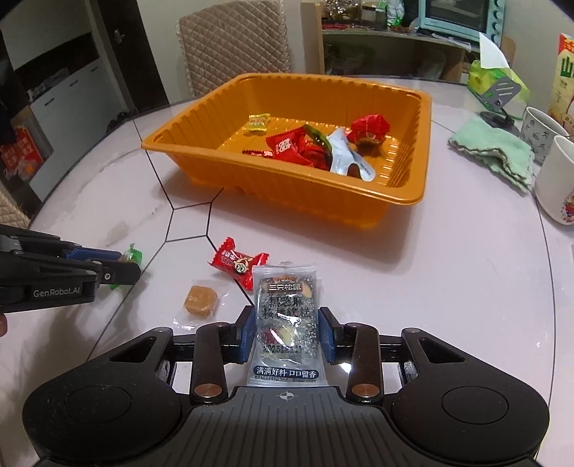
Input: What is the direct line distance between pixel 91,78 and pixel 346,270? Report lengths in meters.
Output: It's about 3.036 meters.
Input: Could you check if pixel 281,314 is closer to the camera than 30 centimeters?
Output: Yes.
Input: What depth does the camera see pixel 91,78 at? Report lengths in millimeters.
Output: About 1726 millimeters.
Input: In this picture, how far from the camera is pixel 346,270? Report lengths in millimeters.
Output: Looks like 208 millimeters.
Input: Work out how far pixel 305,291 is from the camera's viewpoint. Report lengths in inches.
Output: Looks like 5.7 inches.
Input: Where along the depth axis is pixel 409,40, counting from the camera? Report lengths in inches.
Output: Roughly 36.9 inches.
